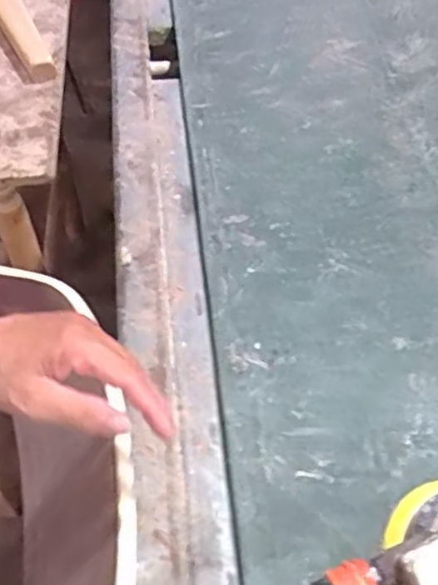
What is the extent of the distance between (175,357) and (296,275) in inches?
5.28

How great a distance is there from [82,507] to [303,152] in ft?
1.330

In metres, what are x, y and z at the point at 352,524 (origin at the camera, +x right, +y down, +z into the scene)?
(0.094, 0.163, 0.469)

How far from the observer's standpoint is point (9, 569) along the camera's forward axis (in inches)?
44.42

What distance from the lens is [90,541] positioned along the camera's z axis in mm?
487

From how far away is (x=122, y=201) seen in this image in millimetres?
639

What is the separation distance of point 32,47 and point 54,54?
27mm

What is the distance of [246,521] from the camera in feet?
1.537

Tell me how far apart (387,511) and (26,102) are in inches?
23.00

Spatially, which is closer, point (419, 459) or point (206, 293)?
point (419, 459)

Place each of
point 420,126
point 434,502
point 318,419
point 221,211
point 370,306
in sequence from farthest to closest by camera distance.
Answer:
point 420,126 > point 221,211 > point 370,306 > point 318,419 > point 434,502

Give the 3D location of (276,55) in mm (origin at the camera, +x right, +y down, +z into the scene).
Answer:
(70, -287, 762)

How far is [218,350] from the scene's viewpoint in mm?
542

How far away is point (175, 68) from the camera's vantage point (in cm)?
75.0

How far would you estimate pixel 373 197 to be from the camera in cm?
64.4

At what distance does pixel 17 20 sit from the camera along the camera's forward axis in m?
0.797

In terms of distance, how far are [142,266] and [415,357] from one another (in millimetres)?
251

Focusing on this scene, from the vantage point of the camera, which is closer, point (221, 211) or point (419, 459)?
point (419, 459)

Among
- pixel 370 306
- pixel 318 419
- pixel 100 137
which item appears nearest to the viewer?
pixel 318 419

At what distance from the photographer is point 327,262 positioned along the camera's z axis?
1.961 ft

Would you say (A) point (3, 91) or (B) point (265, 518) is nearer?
(B) point (265, 518)

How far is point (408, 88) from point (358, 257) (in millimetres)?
264

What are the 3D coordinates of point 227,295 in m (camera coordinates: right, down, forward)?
(0.008, 0.002, 0.573)
